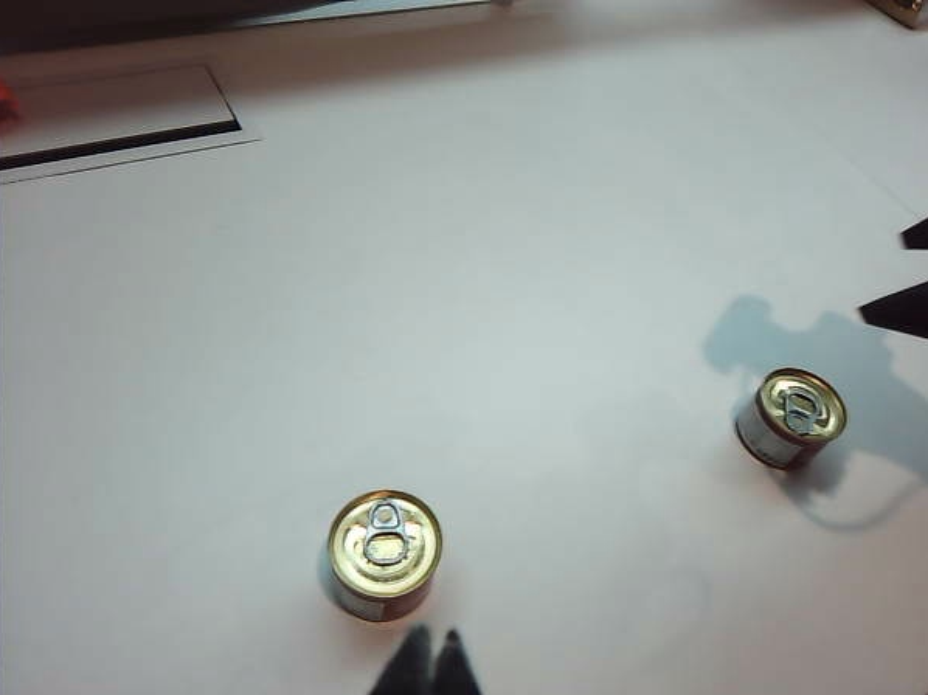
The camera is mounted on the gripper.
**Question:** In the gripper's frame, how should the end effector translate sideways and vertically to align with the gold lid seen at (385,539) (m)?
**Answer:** 0.047 m to the left; 0.146 m down

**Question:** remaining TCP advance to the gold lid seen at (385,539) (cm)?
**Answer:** 18.4 cm

